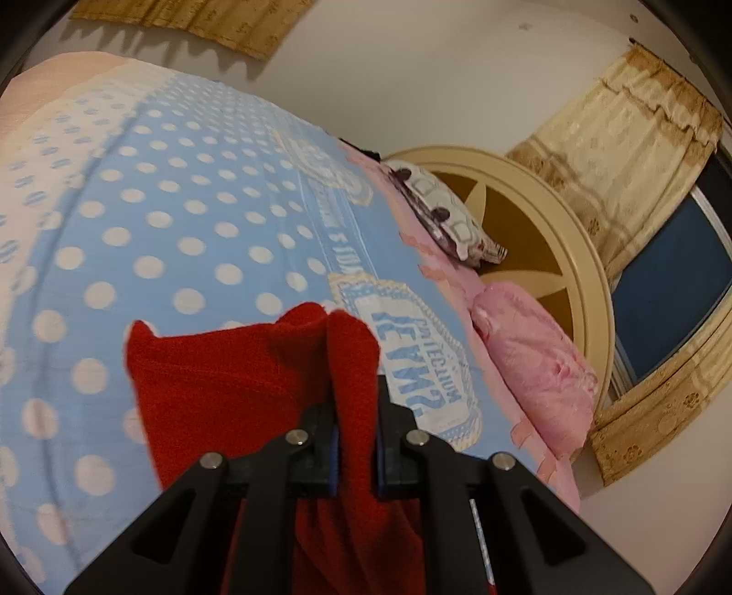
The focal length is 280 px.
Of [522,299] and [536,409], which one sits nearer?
[536,409]

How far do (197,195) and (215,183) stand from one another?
0.05 metres

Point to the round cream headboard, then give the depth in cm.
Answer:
(572, 256), 78.8 cm

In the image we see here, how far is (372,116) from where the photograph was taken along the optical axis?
1.56 m

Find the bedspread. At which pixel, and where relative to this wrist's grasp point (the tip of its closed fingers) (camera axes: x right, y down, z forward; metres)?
(183,229), offset (-0.180, -0.121, 0.110)

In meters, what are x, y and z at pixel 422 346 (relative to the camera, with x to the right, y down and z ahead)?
(0.098, 0.051, 0.423)

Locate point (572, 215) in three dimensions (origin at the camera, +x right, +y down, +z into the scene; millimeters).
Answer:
(802, -367, 783)

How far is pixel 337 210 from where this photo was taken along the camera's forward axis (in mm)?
506

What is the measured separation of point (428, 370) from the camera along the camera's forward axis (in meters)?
0.40

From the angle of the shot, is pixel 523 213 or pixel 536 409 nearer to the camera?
pixel 536 409

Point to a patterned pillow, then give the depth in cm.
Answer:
(444, 215), 87.3 cm

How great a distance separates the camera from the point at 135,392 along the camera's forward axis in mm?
138

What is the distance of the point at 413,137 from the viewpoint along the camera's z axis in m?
1.32

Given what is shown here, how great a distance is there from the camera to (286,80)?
1143 millimetres

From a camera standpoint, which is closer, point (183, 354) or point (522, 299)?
point (183, 354)

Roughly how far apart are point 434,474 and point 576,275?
105.3 cm

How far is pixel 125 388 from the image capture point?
0.13m

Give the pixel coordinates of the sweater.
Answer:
(219, 389)

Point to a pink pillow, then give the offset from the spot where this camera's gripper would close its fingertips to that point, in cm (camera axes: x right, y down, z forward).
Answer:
(535, 366), offset (41.4, 9.1, 42.7)

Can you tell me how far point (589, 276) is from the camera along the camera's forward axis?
0.74 m

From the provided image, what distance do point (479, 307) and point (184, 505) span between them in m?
0.68

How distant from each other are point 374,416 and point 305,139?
826mm
